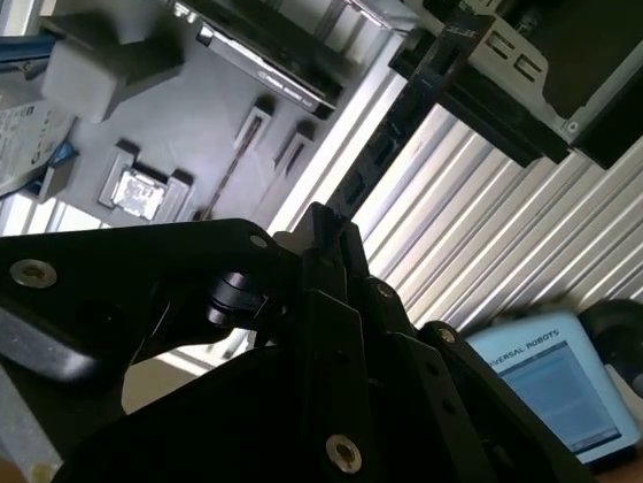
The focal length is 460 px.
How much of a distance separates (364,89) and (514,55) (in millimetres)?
180

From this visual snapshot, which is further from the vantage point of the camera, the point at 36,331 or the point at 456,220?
the point at 456,220

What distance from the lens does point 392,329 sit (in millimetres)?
104

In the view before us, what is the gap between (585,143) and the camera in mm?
195

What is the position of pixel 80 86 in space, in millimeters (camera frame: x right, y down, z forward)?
(-109, -70, 203)

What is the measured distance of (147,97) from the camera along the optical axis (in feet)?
1.103

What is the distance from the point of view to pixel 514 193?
0.388 metres

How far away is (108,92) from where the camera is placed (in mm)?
204

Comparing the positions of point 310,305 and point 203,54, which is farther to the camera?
point 203,54

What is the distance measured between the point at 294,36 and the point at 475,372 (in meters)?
0.285

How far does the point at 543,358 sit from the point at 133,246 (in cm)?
43.8

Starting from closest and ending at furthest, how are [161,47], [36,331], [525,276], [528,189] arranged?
1. [36,331]
2. [161,47]
3. [528,189]
4. [525,276]

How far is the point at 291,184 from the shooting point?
1.227ft

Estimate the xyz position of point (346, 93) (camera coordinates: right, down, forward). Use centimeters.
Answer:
(1.9, -11.2, 34.6)

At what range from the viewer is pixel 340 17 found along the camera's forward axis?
323 mm

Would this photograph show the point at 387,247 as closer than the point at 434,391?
No

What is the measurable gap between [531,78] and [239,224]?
0.450 ft

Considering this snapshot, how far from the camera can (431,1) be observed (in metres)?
0.168

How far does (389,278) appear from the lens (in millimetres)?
422

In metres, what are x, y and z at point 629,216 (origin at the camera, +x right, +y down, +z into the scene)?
(0.270, -0.022, 0.400)

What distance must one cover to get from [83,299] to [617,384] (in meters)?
0.575

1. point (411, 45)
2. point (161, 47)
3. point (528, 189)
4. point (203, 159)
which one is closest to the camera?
point (411, 45)

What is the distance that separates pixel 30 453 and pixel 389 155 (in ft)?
0.385
